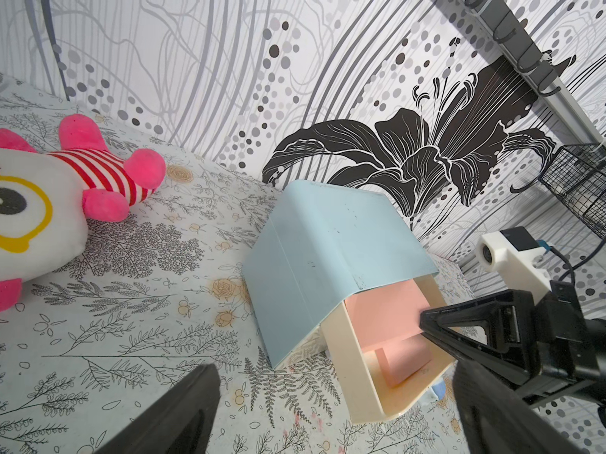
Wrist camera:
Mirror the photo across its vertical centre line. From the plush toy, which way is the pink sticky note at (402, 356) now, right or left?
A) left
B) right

A

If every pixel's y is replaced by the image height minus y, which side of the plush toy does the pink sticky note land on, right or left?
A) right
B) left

A

